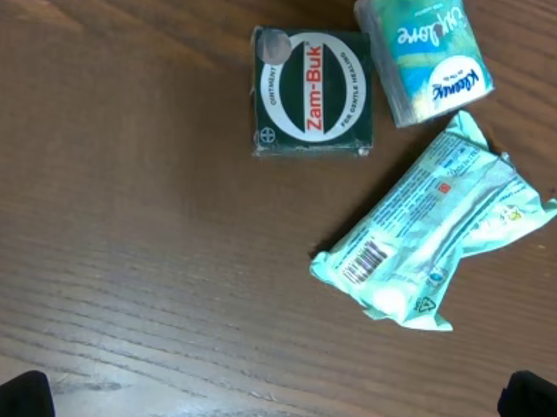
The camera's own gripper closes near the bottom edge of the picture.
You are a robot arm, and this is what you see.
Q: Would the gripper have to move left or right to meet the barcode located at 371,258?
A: I'm going with right.
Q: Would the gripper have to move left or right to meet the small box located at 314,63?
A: I'm going with right.
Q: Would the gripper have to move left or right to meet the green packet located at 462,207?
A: I'm going with right.
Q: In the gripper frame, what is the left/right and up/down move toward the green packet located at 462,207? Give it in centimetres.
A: Shift 9.8 centimeters right and 2.0 centimeters down.
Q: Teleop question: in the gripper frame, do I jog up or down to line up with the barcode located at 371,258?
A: Shift down.
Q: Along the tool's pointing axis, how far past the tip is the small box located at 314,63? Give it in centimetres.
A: About 18.2 centimeters, forward only.
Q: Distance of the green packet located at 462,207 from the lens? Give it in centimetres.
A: That's 24.1 centimeters.
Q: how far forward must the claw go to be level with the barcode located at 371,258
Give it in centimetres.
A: Around 14.3 centimeters forward.
